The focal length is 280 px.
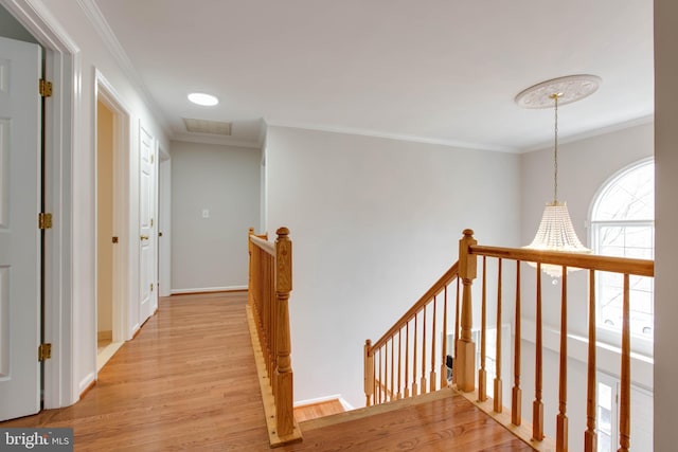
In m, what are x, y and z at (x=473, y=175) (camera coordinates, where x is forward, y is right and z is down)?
(4.43, 2.08, -0.79)

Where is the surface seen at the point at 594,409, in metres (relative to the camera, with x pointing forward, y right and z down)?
(1.09, 0.98, 0.70)

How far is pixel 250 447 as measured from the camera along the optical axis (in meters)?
1.30

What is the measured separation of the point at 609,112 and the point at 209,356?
184 inches

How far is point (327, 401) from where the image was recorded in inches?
139

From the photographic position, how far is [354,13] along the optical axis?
1658 mm

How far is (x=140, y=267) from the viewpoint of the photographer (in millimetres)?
2689

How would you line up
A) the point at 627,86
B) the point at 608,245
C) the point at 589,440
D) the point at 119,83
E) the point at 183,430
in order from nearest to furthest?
1. the point at 589,440
2. the point at 183,430
3. the point at 119,83
4. the point at 627,86
5. the point at 608,245

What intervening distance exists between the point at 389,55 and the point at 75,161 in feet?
6.78

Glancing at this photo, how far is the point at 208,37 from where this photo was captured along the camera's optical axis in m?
1.88

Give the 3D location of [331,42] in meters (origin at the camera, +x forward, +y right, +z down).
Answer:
(1.93, -0.05, -1.24)

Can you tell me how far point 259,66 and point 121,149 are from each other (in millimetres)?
1312

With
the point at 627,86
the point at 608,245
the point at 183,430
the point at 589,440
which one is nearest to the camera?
the point at 589,440

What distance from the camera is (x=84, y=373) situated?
66.2 inches

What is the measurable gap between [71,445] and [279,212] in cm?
245

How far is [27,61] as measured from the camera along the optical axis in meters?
1.43

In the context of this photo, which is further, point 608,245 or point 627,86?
point 608,245

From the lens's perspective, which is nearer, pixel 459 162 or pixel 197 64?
pixel 197 64

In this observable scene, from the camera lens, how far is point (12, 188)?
141 centimetres

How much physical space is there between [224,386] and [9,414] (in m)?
1.00

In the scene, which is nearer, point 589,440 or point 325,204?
point 589,440

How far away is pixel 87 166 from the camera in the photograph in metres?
1.68

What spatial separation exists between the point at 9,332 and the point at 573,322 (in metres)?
5.67
